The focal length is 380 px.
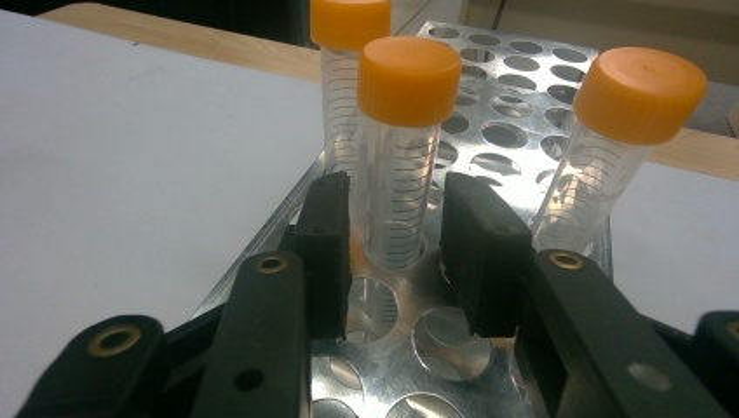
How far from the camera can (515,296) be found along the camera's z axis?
0.244ft

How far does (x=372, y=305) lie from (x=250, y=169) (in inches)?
6.77

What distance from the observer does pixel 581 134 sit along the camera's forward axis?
3.37 inches

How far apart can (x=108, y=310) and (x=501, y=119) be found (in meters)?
0.20

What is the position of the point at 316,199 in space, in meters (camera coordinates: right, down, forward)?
(-0.012, -0.002, 0.087)

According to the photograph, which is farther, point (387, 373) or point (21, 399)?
point (21, 399)

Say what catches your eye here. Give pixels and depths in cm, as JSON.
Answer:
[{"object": "metal tube rack", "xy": [513, 96], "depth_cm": 17.5}]

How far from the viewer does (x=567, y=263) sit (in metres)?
0.07

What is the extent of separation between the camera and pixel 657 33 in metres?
1.11

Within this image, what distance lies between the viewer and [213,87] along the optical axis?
0.31 m

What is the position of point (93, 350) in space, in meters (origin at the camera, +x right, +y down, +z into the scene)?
(-0.040, 0.021, 0.054)

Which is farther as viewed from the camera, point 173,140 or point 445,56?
point 173,140

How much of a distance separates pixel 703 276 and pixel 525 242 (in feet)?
0.66

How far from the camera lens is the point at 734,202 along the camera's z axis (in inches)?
9.57

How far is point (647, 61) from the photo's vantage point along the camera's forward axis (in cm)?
7.7

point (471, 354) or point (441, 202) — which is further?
point (441, 202)

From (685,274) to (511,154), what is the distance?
141 millimetres

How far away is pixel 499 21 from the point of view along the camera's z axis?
1254 millimetres
